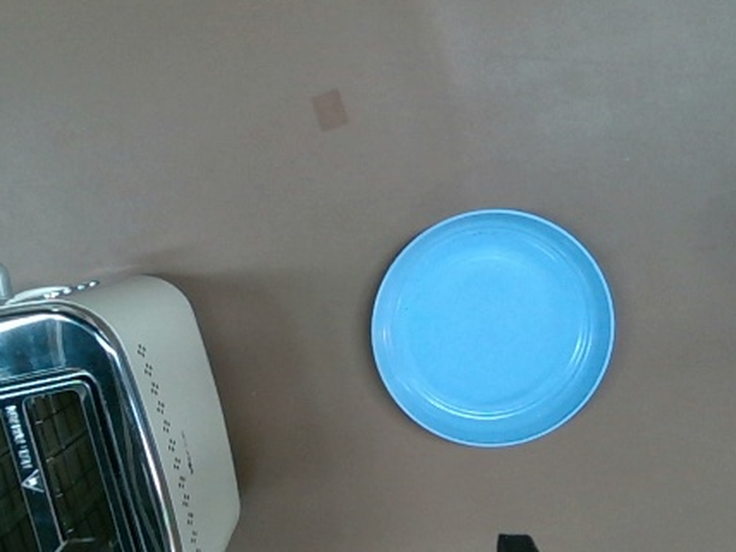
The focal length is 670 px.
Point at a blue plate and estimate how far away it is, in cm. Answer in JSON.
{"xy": [490, 320], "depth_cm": 56.4}
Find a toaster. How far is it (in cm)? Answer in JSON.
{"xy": [59, 411], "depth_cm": 42.9}
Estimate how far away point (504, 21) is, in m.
0.54
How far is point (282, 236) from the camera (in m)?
0.57
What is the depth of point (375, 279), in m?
0.57
